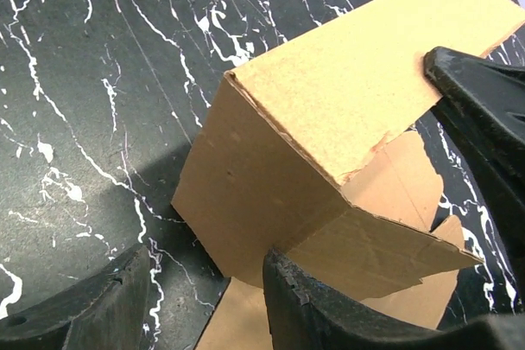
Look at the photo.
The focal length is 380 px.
Can you confirm the jaws are lined up with the cardboard at x=280, y=153 to within 3 cm?

No.

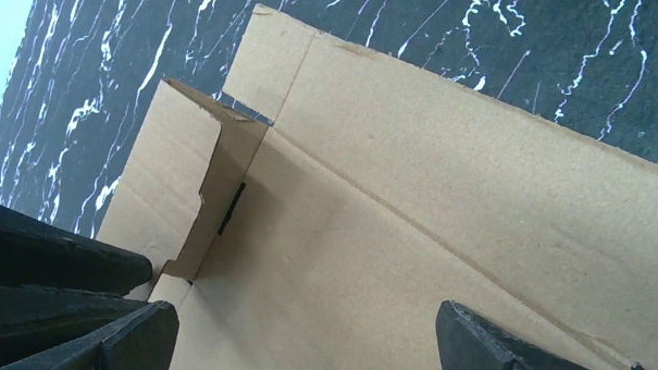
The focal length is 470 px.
Can you confirm the jaws are lined up with the cardboard at x=427, y=197 to within 3 cm?

No.

